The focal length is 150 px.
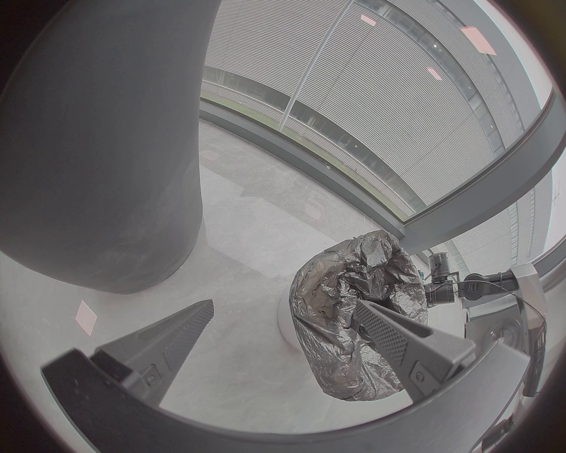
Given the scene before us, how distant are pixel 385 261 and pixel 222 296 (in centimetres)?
31.3

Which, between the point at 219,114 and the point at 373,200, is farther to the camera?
the point at 373,200

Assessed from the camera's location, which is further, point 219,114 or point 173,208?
point 219,114

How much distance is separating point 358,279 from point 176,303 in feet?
1.102

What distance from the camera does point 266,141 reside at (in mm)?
536

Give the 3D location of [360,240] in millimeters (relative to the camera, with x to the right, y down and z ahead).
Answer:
(97, 16, 180)

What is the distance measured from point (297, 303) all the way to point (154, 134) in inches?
7.46

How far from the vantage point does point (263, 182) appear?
0.489 m

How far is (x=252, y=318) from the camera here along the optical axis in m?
0.306

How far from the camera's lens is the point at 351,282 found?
147mm

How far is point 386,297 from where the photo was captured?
24.2cm

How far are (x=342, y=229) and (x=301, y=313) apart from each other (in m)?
0.450

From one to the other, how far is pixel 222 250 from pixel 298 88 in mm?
568

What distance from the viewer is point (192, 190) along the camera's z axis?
0.587 ft

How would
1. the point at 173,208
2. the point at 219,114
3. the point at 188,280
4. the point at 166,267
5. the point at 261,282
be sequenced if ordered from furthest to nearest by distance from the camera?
the point at 219,114 → the point at 261,282 → the point at 188,280 → the point at 166,267 → the point at 173,208

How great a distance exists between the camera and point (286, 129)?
21.67 inches

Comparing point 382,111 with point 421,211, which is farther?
point 421,211

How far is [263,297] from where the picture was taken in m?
0.337

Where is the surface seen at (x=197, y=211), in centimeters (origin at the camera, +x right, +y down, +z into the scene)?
(-15.1, -2.8, 24.8)

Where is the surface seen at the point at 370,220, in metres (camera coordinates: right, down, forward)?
(0.399, -0.033, 0.643)

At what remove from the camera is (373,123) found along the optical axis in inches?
16.42

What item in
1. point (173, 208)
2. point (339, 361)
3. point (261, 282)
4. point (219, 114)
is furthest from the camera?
point (219, 114)

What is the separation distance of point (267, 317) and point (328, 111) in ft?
2.144
